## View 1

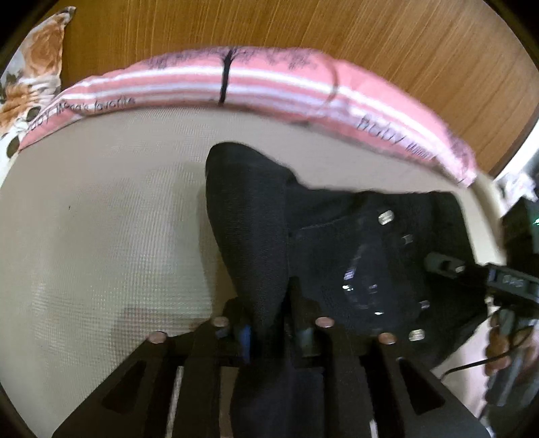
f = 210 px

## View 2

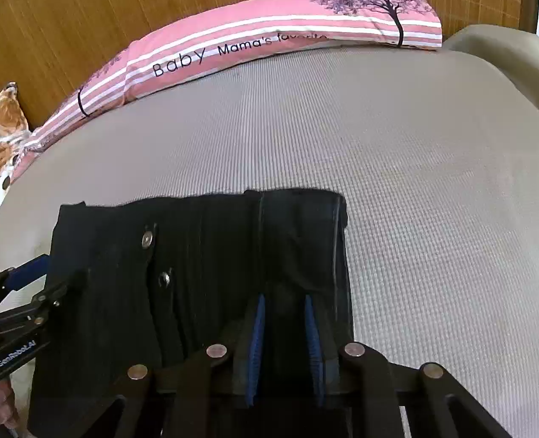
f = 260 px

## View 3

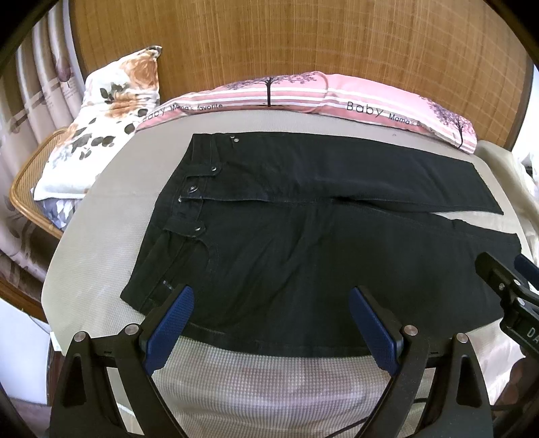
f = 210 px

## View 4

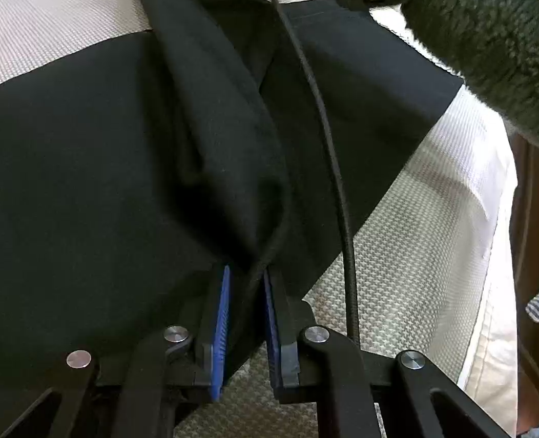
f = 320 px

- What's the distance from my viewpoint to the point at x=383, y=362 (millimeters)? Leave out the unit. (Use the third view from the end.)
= 67
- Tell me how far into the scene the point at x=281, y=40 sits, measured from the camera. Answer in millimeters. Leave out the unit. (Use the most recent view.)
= 218
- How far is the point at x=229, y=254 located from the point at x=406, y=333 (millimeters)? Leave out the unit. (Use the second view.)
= 111
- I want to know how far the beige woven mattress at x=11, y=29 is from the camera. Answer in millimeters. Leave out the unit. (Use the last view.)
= 165
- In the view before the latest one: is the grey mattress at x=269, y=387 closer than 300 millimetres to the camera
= Yes.
